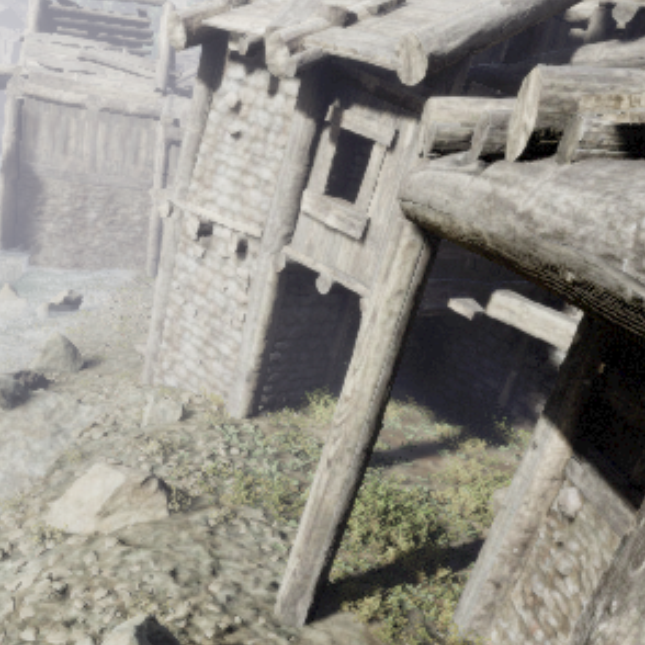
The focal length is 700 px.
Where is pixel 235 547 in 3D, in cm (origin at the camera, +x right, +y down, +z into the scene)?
(-104, 273, 817)

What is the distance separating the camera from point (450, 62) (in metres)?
9.19

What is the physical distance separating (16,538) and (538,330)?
8.10 m

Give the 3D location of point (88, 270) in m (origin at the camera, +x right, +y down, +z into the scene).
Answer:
(-8.56, -1.69, 26.82)

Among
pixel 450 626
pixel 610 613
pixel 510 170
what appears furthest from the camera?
pixel 450 626

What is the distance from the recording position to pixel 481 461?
1249 centimetres

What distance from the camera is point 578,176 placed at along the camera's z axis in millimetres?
2987

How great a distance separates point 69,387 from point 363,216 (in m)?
7.50

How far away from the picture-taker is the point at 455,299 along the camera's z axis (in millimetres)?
11117

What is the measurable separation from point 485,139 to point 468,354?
11.0 meters

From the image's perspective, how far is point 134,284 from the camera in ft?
82.0

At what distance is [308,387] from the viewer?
1314 cm

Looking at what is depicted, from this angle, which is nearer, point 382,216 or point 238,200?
point 382,216

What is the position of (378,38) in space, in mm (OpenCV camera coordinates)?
(752, -3600, 9965)

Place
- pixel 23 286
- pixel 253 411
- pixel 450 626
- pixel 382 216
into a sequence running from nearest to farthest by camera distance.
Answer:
pixel 450 626 → pixel 382 216 → pixel 253 411 → pixel 23 286

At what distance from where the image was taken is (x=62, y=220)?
88.4ft

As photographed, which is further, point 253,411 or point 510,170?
point 253,411

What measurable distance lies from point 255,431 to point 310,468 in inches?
49.6

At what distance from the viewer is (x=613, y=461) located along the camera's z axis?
19.1 ft

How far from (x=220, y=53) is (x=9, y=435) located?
708 centimetres

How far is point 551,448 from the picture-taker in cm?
655

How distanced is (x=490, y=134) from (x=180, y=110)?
883 inches

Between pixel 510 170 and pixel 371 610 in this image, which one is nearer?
pixel 510 170
